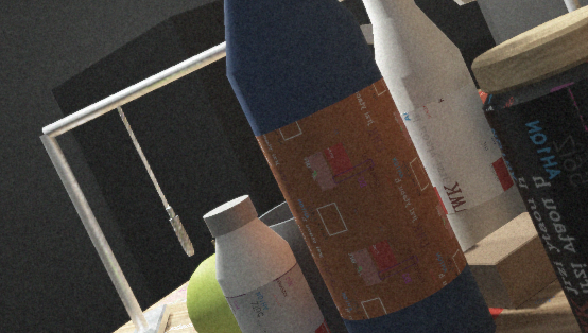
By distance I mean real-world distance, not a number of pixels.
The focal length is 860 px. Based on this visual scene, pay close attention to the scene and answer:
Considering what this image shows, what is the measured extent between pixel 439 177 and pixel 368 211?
6.10 inches

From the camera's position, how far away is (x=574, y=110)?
1.071 ft

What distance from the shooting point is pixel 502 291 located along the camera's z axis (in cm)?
48.5

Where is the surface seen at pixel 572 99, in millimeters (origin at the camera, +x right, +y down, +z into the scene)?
(105, -25, 325)

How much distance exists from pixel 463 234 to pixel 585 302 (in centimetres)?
22.9

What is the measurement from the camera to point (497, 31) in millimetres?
1125

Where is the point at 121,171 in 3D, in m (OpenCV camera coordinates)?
(-0.564, 0.016, 2.800)

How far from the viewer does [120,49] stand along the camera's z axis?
8.472ft

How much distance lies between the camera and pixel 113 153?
2.791m

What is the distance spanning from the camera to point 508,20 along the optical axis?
1.112 metres

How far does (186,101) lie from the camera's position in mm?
2495

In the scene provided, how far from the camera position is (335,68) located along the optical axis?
430 millimetres

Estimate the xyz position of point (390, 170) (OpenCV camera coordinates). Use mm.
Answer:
(49, 2, 438)

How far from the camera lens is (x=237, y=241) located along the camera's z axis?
496 millimetres
